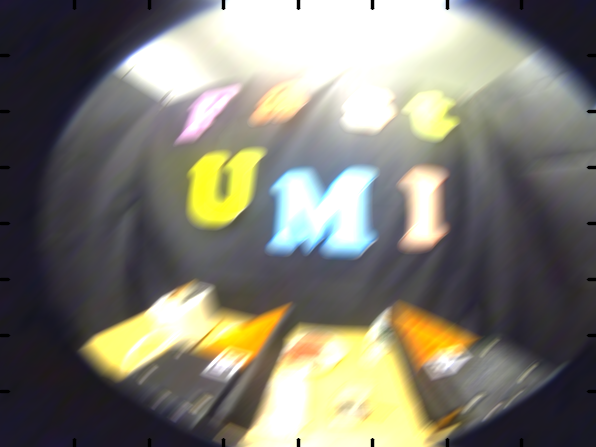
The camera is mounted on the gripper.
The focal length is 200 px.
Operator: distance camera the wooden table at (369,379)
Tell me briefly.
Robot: Roughly 35.0 cm from the viewpoint.
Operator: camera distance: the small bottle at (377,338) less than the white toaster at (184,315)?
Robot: Yep
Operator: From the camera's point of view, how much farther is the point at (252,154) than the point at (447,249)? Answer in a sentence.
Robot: I'd say 16.5 cm.
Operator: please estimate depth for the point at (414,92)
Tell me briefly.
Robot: Estimated at 64.8 cm.
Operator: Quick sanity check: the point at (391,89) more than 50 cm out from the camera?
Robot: Yep
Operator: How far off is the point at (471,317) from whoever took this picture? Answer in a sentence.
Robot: That's 52.4 cm.
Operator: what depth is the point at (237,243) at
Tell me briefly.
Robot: Roughly 73.4 cm.
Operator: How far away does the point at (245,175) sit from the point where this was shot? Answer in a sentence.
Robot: It's 74.7 cm away.
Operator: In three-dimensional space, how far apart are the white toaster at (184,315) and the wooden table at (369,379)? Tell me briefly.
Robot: Looks like 55.1 cm.
